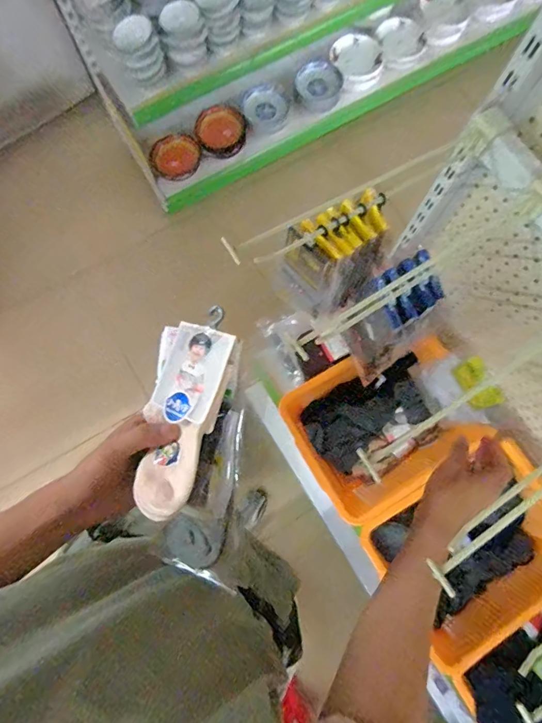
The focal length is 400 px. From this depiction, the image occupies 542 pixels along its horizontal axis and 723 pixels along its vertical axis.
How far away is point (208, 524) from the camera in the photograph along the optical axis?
1.150 ft

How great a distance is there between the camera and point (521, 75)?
1.509 feet

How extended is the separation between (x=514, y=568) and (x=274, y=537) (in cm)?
71.6

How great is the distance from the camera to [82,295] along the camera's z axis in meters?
1.664

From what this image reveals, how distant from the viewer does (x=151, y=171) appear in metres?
1.517

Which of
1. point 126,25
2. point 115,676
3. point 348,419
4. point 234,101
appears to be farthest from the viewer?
point 234,101

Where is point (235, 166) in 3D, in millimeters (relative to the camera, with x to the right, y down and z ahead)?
(-132, -731, 1505)

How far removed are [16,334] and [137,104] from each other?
1.006 m

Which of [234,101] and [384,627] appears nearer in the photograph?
[384,627]

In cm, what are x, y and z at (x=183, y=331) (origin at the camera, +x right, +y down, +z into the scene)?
(-7.9, -2.7, 36.1)

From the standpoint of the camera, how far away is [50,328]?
5.520ft

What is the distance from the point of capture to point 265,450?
1.337 m

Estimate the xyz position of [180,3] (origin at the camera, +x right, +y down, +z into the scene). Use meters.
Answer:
(-0.242, -0.956, 1.075)

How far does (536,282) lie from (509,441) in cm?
31.2

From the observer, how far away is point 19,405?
5.684ft

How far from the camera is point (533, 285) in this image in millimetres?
634

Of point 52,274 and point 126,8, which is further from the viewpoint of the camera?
point 52,274

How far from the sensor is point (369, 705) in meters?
0.371

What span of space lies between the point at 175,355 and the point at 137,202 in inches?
60.39

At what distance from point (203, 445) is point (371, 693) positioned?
0.943 ft

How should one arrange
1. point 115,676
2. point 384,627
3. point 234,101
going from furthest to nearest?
point 234,101 > point 384,627 > point 115,676

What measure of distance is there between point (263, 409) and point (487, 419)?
563 millimetres

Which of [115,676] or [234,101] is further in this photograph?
[234,101]
